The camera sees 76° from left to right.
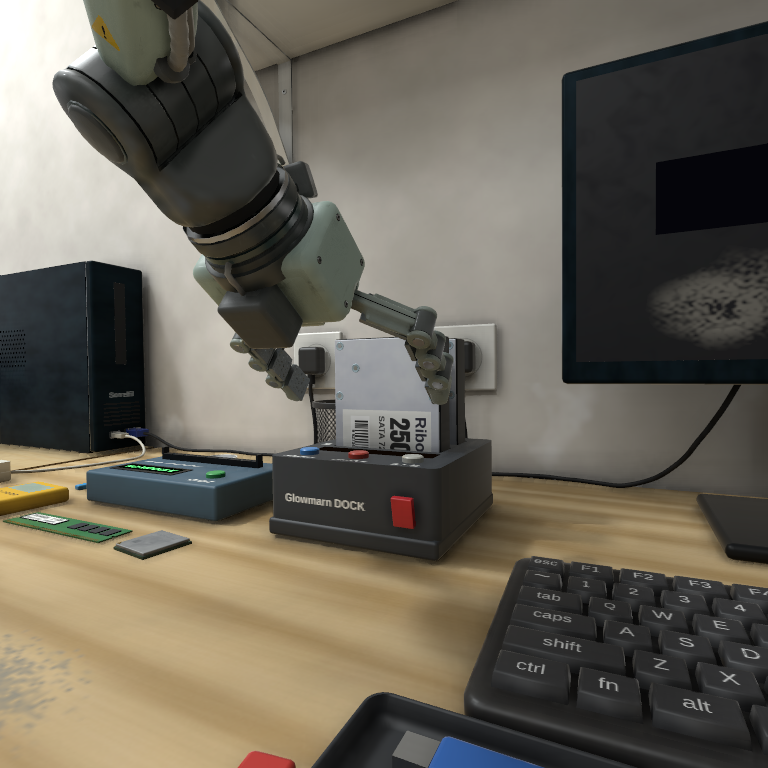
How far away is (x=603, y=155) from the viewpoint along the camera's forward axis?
0.428 metres

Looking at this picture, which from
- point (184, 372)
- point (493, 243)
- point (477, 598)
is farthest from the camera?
point (184, 372)

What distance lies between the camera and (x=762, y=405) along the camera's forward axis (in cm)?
50.8

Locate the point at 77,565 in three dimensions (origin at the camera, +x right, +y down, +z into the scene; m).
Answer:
(-0.214, 0.127, 0.345)

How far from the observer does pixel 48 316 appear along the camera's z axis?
0.863m

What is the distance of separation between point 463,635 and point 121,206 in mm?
976

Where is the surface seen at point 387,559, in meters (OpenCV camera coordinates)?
(0.002, 0.124, 0.350)

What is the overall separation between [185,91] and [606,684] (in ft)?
0.929

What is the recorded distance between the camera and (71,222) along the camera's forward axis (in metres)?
0.992

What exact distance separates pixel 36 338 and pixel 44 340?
0.079ft

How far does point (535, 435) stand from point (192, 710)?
49.3 centimetres

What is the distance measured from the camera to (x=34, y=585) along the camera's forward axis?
1.027 ft

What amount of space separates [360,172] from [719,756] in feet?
2.311

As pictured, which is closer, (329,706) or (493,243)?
(329,706)

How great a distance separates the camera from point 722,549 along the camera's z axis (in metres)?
0.363

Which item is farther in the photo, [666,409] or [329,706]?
[666,409]

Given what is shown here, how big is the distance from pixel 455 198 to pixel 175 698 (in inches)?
23.76

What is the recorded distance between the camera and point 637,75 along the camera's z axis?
1.363ft

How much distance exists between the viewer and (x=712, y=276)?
39.6 centimetres

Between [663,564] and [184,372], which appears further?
[184,372]

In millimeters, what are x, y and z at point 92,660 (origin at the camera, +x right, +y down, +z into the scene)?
(-136, 129, 230)

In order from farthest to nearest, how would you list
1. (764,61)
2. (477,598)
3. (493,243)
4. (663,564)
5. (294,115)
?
(294,115), (493,243), (764,61), (663,564), (477,598)

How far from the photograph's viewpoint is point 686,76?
1.313ft
